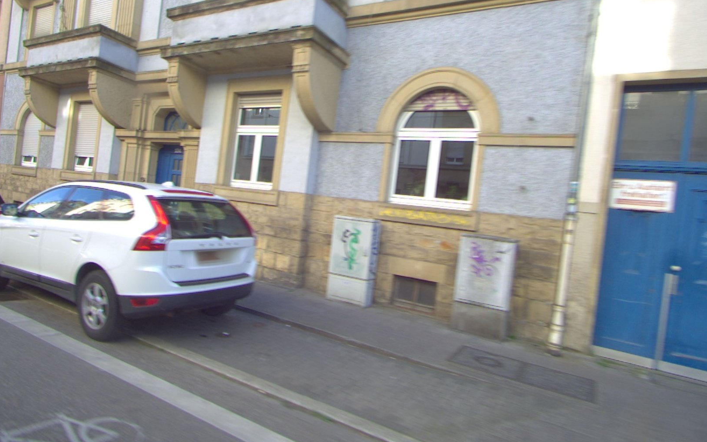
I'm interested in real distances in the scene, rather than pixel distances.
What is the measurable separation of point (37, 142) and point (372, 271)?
13.2 meters

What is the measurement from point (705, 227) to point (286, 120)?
21.9 ft

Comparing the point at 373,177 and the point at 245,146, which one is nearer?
the point at 373,177

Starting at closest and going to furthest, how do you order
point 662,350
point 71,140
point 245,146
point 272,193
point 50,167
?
1. point 662,350
2. point 272,193
3. point 245,146
4. point 71,140
5. point 50,167

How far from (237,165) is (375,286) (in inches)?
163

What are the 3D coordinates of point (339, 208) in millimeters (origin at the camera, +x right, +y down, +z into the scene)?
(-258, -212, 7915)

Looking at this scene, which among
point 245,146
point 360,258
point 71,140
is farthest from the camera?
point 71,140

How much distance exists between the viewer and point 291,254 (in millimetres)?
8049

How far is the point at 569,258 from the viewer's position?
612cm

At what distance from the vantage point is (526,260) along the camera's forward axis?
639cm

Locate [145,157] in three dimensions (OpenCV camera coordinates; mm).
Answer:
(-5470, -1597, 11110)

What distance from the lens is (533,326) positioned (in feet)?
20.5

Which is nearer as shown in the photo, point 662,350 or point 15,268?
point 15,268

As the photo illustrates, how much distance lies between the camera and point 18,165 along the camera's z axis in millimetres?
14337

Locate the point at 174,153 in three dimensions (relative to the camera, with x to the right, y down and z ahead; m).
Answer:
(-4.67, -1.69, 11.07)

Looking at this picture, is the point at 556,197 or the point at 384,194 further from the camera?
the point at 384,194

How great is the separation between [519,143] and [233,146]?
18.9ft

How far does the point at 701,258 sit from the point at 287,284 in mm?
6158

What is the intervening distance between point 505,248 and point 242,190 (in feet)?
17.1

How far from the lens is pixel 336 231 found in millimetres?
7461

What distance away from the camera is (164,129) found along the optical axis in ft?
37.1

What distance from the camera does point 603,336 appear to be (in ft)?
20.0

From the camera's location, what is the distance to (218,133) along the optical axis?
9242 millimetres
